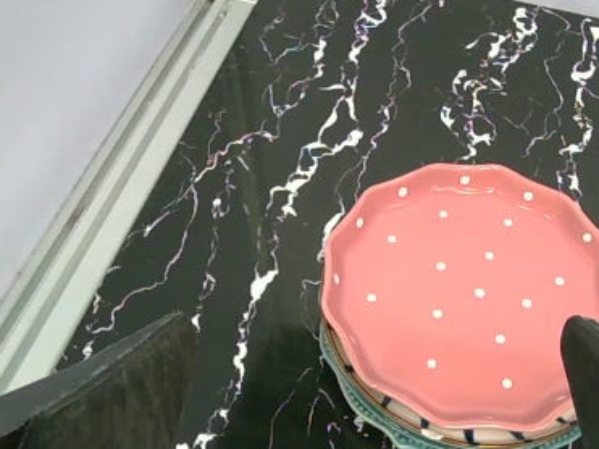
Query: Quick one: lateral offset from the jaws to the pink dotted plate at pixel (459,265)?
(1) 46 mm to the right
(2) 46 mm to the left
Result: 1
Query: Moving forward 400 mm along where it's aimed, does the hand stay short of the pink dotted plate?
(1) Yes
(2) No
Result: 2
